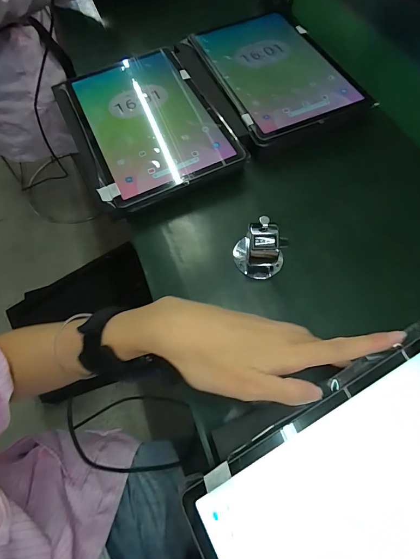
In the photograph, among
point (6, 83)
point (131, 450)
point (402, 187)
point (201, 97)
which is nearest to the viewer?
point (402, 187)

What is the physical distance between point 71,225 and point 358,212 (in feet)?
3.84

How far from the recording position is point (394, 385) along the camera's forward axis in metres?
0.29

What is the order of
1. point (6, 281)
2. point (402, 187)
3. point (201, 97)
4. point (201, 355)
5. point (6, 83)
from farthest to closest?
point (6, 281) > point (6, 83) > point (201, 97) > point (402, 187) > point (201, 355)

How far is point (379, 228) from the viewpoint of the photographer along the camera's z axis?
399 millimetres

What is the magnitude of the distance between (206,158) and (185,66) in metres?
0.19

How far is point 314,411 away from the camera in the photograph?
0.930 feet

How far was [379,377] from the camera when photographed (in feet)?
0.96

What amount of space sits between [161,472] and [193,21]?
3.136 feet

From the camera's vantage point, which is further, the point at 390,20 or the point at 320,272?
the point at 390,20

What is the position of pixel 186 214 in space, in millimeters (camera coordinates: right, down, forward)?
(-30, -85, 415)

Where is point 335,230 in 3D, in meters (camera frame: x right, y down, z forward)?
(0.153, -0.063, 0.412)

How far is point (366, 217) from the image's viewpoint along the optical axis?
403 millimetres

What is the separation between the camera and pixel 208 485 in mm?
264

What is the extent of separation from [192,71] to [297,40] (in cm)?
17.6

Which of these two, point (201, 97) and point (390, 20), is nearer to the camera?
point (201, 97)

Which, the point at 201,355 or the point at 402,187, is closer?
the point at 201,355

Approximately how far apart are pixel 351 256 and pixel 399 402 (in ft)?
0.59

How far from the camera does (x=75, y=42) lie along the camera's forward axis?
2.437 feet

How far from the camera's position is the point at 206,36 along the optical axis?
19.56 inches

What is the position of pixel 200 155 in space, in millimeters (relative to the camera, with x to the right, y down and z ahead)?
(-12, -153, 391)

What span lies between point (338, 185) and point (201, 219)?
0.17 meters

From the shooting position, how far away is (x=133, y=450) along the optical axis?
0.48 m
